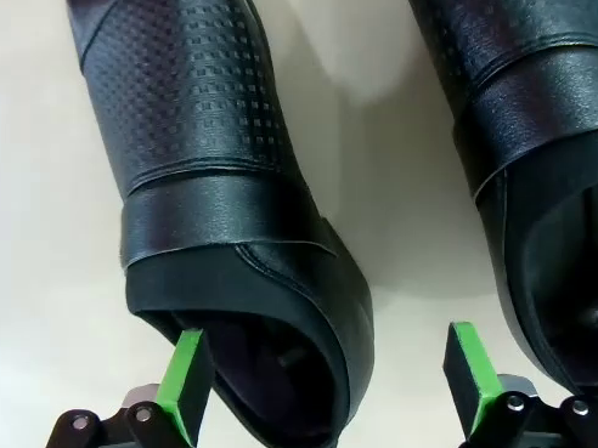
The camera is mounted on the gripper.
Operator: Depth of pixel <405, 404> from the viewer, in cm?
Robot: 29.9cm
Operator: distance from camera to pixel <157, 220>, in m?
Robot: 0.142m
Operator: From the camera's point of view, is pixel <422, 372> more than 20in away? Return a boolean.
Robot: false
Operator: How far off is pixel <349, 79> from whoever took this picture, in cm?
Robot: 18.5cm
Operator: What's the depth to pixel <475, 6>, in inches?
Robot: 4.4in
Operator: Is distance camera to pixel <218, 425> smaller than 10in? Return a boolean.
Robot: false
